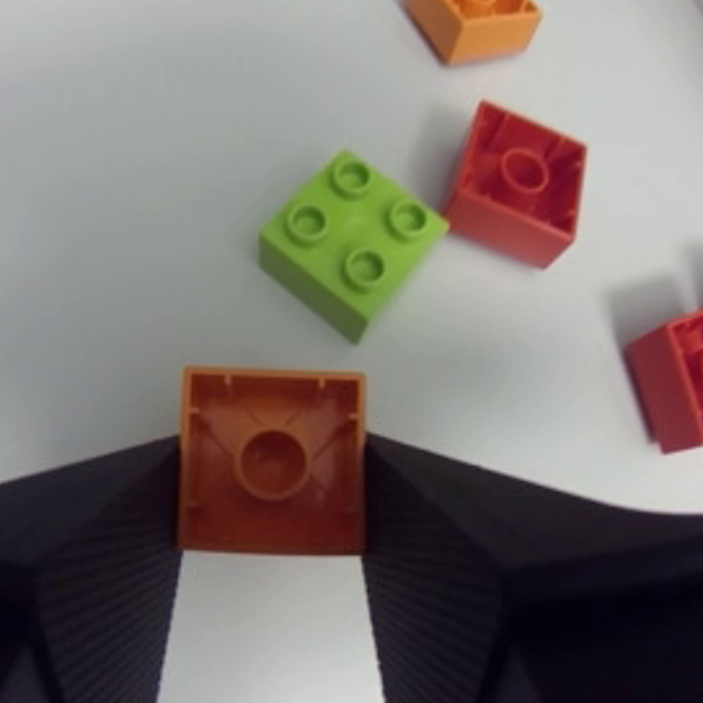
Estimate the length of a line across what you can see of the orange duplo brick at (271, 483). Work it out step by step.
Physical size ≈ 3.1 cm
Edges: (270, 551), (275, 370)
Apparent size = √((275 - 270)² + (551 - 370)²) = 181 px
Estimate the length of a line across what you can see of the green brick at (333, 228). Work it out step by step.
Physical size ≈ 3.0 cm
Edges: (294, 197), (401, 282)
Apparent size = √((401 - 294)² + (282 - 197)²) = 137 px
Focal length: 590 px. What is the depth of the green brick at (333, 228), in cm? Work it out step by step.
Depth = focal length · physical size / apparent size = 590 · 3.0 / 137 = 12.9 cm
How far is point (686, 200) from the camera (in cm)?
16.0
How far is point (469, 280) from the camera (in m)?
0.147
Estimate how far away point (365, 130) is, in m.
0.163
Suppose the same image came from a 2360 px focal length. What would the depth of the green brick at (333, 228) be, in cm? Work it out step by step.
Depth = focal length · physical size / apparent size = 2360 · 3.0 / 137 = 51.7 cm
